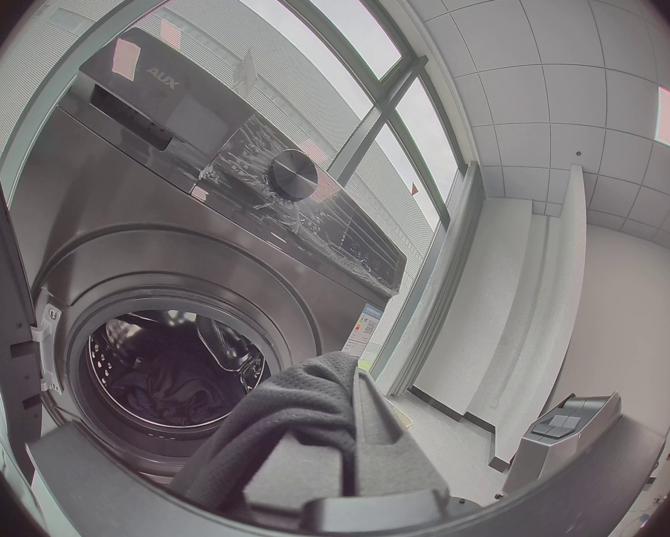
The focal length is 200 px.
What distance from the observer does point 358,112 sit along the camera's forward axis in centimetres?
113.7

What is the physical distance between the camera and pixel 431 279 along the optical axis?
1847mm

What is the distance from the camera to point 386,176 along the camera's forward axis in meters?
1.395

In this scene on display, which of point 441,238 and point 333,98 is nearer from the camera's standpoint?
point 333,98

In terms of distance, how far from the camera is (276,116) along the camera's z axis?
2.789 feet

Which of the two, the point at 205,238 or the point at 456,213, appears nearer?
the point at 205,238

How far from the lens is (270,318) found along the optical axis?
0.848 feet

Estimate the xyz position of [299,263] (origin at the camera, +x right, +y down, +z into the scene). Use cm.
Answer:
(-4.6, -0.7, 25.4)

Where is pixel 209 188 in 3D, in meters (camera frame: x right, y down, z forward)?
(-0.126, -0.079, 0.171)

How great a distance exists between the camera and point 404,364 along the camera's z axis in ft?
5.588

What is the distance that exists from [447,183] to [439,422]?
2.603 meters

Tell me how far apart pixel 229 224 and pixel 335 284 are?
169 mm

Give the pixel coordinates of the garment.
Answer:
[288,412]

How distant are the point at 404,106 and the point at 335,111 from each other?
2.290 ft

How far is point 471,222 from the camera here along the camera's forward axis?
81.39 inches

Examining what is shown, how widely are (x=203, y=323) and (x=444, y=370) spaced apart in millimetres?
2386

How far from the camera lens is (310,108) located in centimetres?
94.4

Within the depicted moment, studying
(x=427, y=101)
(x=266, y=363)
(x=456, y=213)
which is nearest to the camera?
(x=266, y=363)
